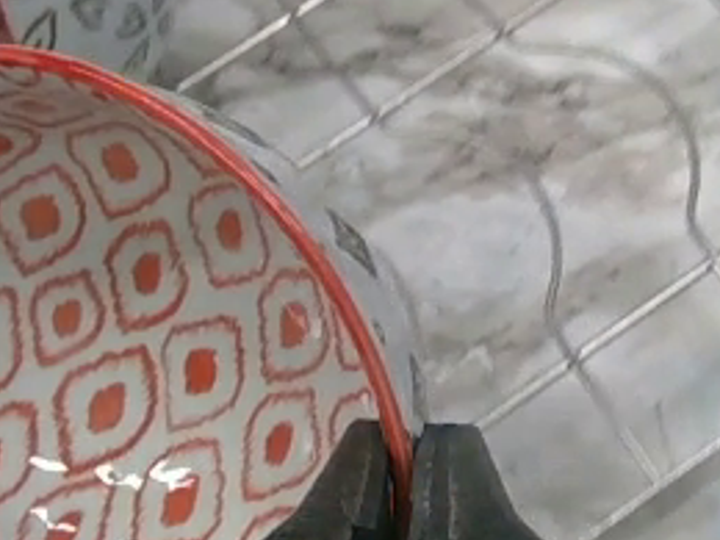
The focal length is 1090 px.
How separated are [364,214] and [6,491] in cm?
15.7

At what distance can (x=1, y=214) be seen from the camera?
173mm

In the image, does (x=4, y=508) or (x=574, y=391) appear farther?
(x=574, y=391)

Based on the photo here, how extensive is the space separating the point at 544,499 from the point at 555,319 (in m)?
0.048

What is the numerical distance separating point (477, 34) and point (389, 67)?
2.9cm

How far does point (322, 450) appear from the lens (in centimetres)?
16.8

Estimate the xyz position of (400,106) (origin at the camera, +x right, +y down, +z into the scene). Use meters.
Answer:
(0.013, -0.049, 0.328)

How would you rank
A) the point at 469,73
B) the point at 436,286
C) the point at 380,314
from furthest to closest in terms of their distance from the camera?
the point at 469,73 > the point at 436,286 > the point at 380,314

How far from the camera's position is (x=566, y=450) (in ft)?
0.895

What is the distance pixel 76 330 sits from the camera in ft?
0.584

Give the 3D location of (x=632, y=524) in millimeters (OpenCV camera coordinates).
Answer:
(66, 61, 256)

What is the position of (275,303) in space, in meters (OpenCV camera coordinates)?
(-0.013, 0.005, 0.170)

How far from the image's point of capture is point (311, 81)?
340 mm

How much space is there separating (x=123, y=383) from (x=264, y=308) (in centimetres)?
2.7

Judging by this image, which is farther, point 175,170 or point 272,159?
point 175,170

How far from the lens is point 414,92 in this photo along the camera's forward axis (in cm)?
32.9

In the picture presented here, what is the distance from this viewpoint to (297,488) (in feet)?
0.556

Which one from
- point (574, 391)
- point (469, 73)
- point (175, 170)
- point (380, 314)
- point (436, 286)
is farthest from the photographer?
point (469, 73)

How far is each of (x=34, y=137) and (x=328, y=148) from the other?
0.170 m

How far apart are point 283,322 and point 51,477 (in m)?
0.047

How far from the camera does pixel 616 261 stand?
11.42 inches

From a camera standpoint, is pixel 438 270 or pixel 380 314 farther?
pixel 438 270

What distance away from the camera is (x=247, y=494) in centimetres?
17.3
